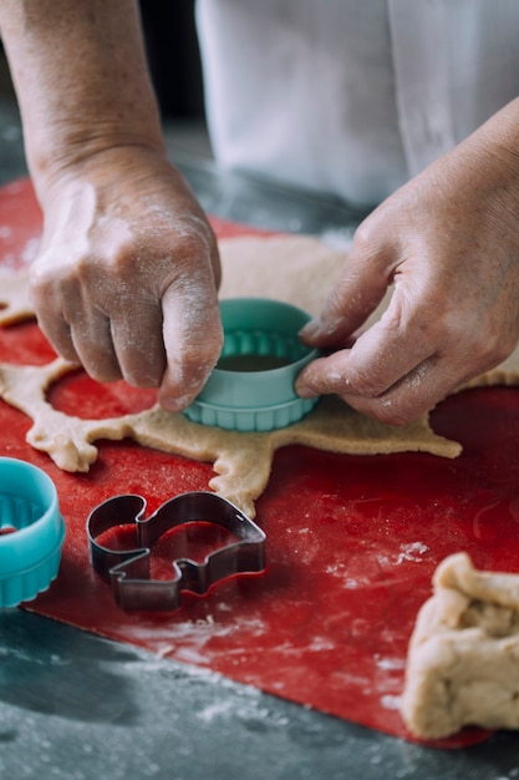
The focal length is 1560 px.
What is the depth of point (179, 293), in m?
0.678
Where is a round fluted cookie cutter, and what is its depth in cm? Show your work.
Position in the image: (257, 368)
Edge pixels: (237, 430), (278, 300)
Apparent span = sqrt((278 - 237)^2 + (430 - 300)^2) = 136 px
True span ≈ 6.2 cm
Depth = focal length * true span / apparent span = 1560 * 6.2 / 136 = 71.1 cm
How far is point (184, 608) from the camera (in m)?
0.613
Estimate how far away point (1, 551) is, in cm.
59.7
